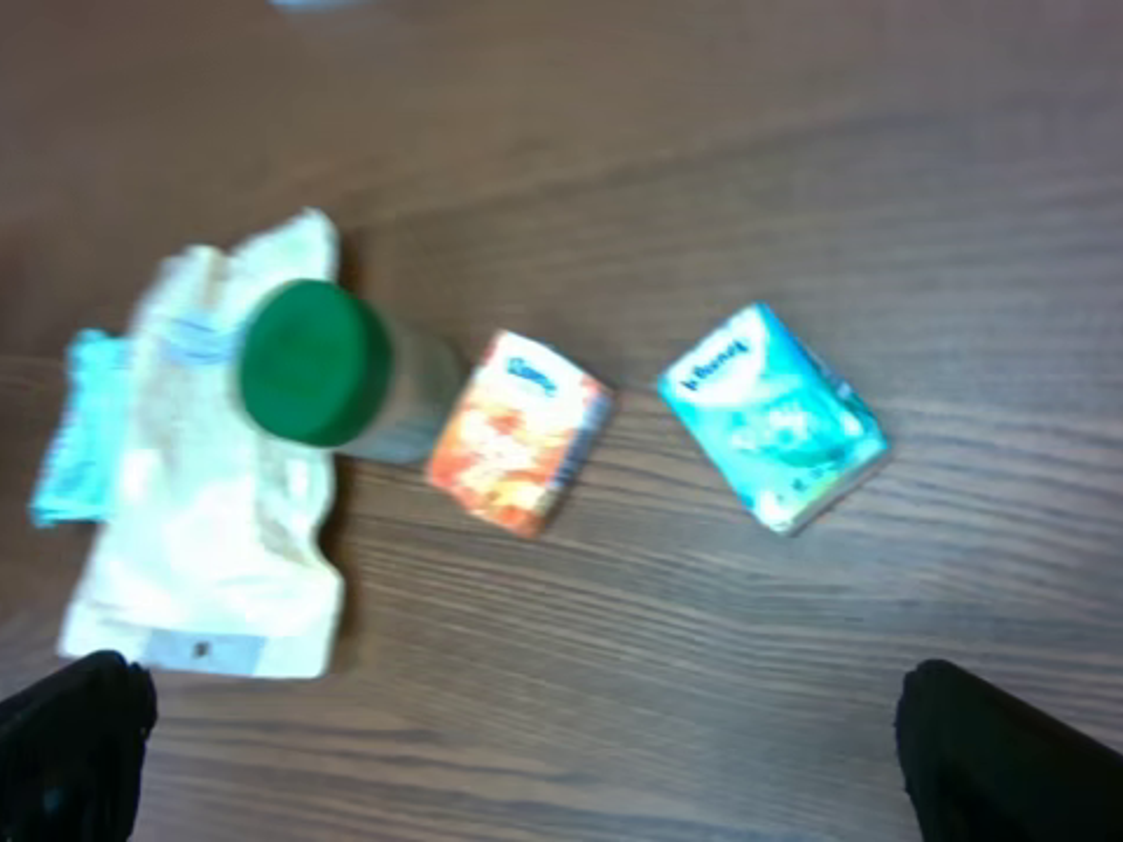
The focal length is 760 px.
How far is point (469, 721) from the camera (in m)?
0.333
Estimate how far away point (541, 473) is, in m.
0.312
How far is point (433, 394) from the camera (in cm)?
32.8
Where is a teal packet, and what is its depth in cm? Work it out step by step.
Position in the image: (775, 417)
Endpoints: (710, 336), (838, 497)
Apparent size = sqrt((838 - 710)^2 + (497 - 336)^2) = 206 px
Actual size: about 7.5 cm
Depth = focal length * actual size / apparent size = 760 * 7.5 / 206 = 27.7 cm
